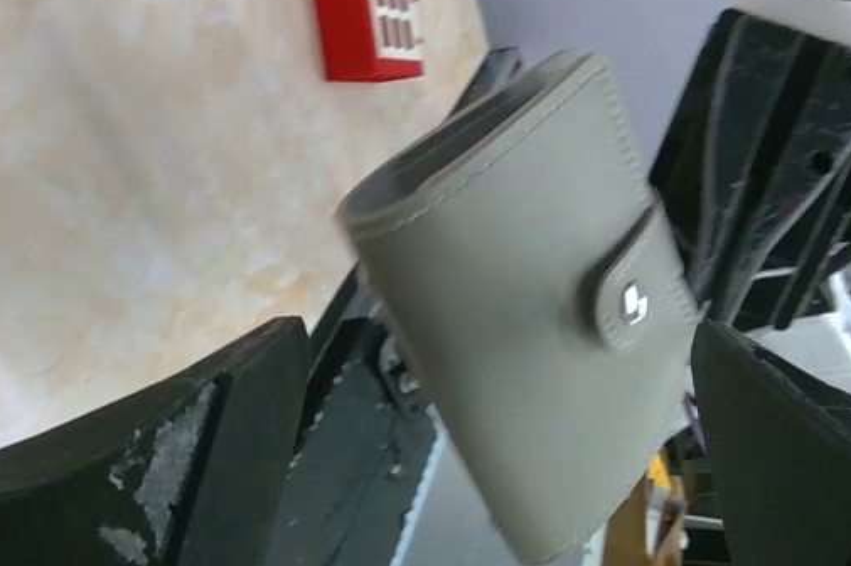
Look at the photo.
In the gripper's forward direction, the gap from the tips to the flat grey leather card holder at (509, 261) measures 1 centimetre.
